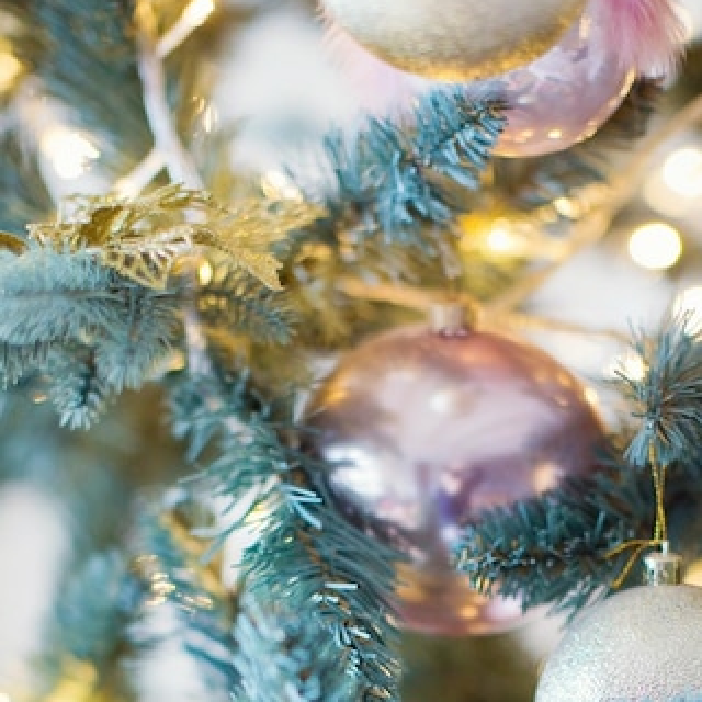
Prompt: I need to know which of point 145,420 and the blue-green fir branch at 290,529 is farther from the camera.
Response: point 145,420

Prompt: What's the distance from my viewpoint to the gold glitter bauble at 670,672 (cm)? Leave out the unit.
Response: 54.9

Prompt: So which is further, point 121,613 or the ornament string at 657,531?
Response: point 121,613

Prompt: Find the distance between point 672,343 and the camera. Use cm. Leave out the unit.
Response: 58.8

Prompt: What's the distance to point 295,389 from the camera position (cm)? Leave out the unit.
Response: 64.7

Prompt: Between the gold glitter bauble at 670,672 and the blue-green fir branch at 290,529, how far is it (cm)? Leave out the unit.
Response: 12.0

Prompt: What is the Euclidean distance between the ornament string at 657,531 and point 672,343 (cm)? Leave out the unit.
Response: 5.4

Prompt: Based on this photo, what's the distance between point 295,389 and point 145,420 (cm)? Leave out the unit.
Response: 20.6

